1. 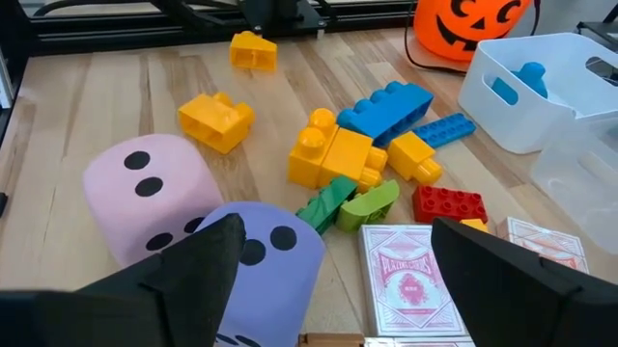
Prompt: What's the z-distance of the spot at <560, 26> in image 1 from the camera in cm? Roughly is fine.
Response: around 274 cm

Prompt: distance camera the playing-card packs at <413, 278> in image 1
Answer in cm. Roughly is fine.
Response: around 25 cm

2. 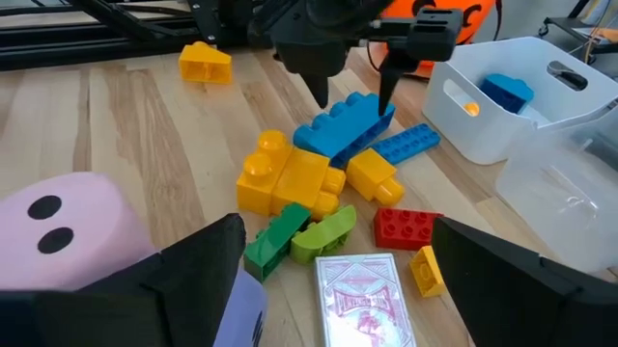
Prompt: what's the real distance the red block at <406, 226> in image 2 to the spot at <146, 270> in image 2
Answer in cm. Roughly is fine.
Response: around 25 cm

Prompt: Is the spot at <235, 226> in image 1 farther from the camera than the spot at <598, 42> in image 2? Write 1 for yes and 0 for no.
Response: 0

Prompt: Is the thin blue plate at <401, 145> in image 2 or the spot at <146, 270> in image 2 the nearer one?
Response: the spot at <146, 270> in image 2

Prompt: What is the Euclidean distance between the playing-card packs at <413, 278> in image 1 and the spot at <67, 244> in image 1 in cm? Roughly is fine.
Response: around 28 cm

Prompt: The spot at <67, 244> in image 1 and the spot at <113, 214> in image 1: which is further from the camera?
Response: the spot at <67, 244> in image 1

